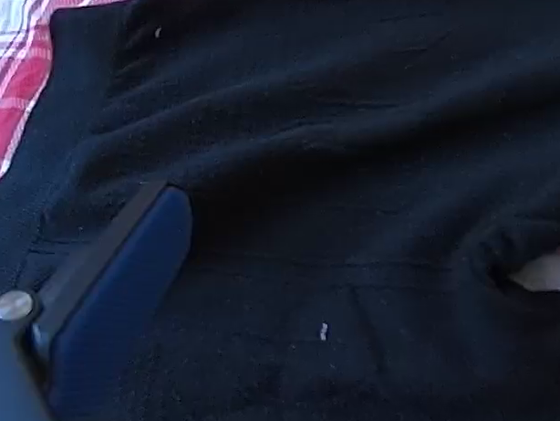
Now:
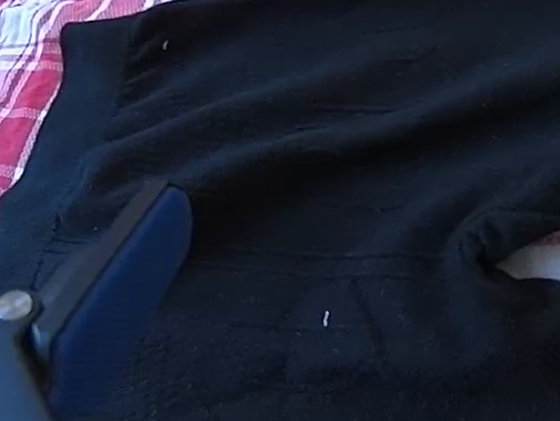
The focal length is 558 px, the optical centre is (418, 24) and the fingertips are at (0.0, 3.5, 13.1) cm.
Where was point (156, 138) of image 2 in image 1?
[147, 131]
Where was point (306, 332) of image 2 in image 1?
[302, 345]
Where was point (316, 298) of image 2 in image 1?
[315, 307]
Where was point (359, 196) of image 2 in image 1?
[362, 198]
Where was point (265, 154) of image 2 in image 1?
[263, 151]
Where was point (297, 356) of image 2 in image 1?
[292, 371]
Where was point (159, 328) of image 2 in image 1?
[153, 334]
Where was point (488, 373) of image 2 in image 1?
[497, 391]
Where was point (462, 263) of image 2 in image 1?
[472, 274]
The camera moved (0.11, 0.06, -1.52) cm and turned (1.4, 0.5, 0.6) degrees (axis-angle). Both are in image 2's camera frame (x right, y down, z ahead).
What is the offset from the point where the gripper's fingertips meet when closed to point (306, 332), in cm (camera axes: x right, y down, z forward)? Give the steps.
Same point in image 1: (302, 345)
Lens distortion: too large to triangulate
Estimated depth ~ 15.4 cm
Right of the camera ~ -3.5 cm
Down from the camera ~ 9.7 cm
Offset = (right, down, depth) - fingertips = (-3.5, 9.7, 15.4) - (0.0, 3.5, 13.1) = (-3.5, 6.2, 2.3) cm
Between the fingers? no
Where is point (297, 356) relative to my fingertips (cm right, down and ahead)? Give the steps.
Same point in image 1: (292, 371)
Lens distortion: too large to triangulate
Estimated depth ~ 14.9 cm
Right of the camera ~ -3.8 cm
Down from the camera ~ 10.3 cm
Offset = (right, down, depth) - fingertips = (-3.8, 10.3, 14.9) - (0.0, 3.5, 13.1) = (-3.8, 6.8, 1.8) cm
Between the fingers? no
